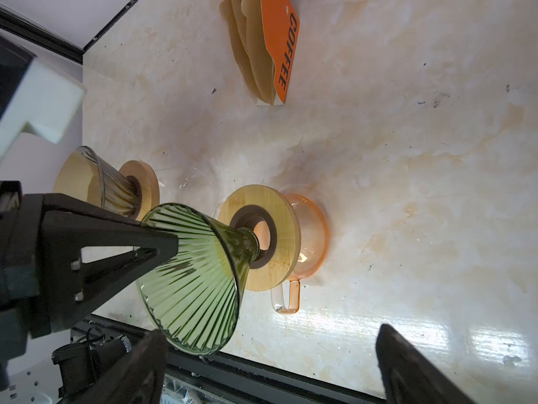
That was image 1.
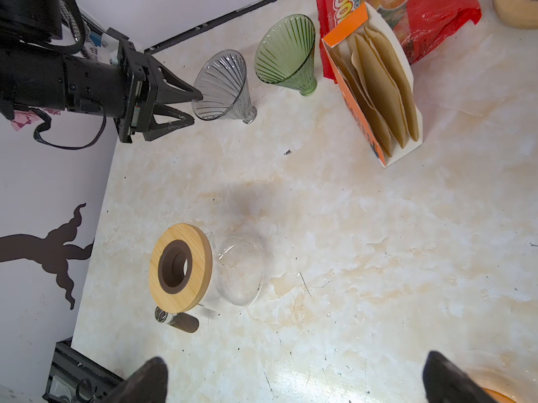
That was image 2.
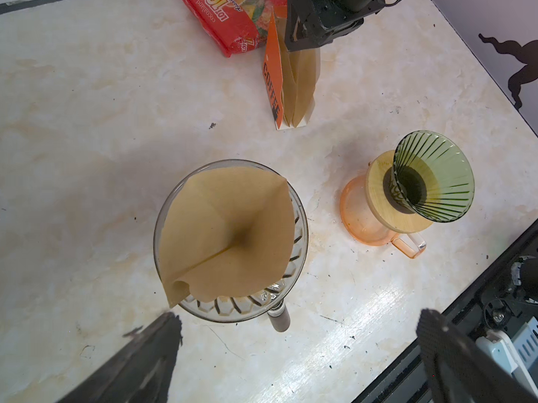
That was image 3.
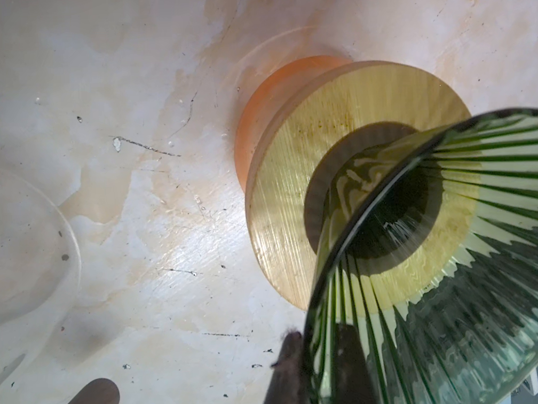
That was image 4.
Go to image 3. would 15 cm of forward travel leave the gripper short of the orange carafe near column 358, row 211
Yes.
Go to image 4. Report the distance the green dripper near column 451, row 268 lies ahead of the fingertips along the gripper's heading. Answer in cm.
Approx. 4 cm.
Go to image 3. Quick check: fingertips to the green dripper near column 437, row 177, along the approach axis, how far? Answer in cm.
Approx. 21 cm.
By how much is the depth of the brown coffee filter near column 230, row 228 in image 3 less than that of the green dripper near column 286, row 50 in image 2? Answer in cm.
15 cm.
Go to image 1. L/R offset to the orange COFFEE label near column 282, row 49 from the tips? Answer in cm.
2 cm to the right.
